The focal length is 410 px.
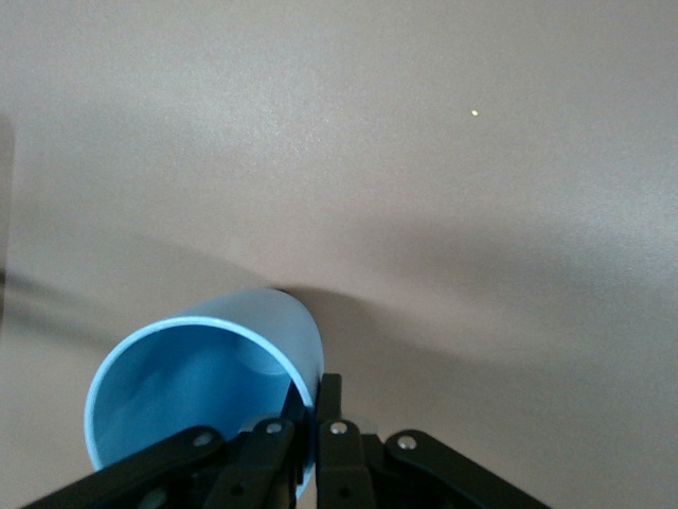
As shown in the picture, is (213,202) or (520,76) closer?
(520,76)

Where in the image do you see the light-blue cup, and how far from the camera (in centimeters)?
(201, 392), 19.2 centimeters

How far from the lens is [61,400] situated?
0.268m

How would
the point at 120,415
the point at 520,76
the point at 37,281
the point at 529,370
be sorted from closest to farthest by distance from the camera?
the point at 120,415
the point at 520,76
the point at 529,370
the point at 37,281

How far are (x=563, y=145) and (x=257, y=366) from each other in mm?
199

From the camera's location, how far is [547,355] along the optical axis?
22.4cm

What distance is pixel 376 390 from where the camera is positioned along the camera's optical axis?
0.239m

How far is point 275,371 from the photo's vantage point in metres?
0.236

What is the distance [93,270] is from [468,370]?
23.1cm

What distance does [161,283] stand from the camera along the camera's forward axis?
24.5cm

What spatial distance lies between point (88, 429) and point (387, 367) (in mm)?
150

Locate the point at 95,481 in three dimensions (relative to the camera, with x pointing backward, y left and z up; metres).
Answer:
(-0.096, 0.058, -0.053)

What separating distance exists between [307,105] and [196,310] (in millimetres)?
125

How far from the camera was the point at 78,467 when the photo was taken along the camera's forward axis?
27.6cm

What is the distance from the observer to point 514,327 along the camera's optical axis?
223mm

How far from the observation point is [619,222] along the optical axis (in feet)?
0.681

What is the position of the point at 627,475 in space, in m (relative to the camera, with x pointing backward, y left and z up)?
(-0.230, -0.161, -0.122)

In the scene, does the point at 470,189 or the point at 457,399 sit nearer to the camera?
the point at 470,189
